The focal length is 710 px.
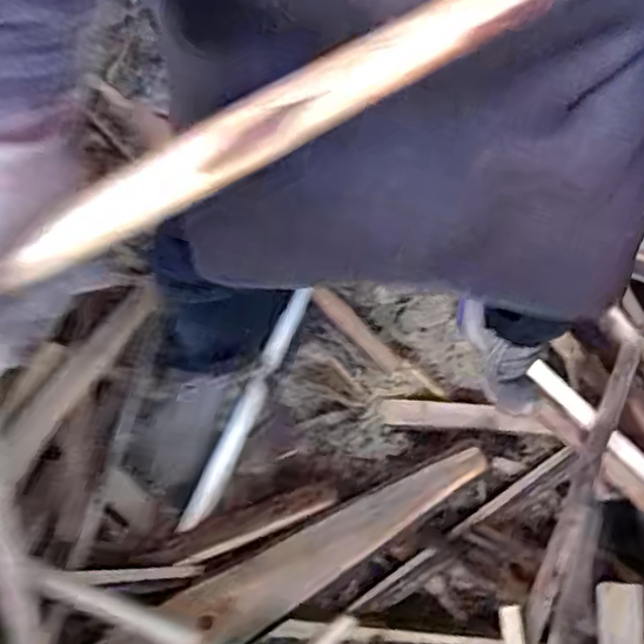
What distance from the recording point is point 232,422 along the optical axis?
848mm

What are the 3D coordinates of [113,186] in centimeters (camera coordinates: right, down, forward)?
(-9.2, -6.5, 35.8)

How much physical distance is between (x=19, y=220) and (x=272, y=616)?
1.776 feet

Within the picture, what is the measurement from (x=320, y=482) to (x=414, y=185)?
428 millimetres

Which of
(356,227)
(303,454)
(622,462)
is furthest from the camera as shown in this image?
(303,454)

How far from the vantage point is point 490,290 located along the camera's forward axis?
1.869ft

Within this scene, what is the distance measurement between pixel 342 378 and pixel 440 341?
13.2 centimetres

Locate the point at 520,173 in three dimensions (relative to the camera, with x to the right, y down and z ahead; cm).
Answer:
(14.7, -11.0, 49.7)

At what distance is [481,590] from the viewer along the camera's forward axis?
766 millimetres

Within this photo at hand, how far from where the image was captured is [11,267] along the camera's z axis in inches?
14.56

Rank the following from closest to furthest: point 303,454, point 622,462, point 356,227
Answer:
point 356,227 → point 622,462 → point 303,454

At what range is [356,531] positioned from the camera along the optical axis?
0.791 meters

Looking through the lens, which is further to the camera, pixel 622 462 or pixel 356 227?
pixel 622 462

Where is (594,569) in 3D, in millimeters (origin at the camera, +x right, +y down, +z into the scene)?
(291, 262, 715)

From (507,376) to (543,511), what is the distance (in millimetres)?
163

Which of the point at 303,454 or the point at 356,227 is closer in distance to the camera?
the point at 356,227

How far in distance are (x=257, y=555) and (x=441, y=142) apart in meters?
0.507

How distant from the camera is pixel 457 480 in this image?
771mm

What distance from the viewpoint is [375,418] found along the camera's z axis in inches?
34.66

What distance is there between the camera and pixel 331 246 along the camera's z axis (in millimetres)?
588

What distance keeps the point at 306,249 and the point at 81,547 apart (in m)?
0.441

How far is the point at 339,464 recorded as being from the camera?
859 millimetres
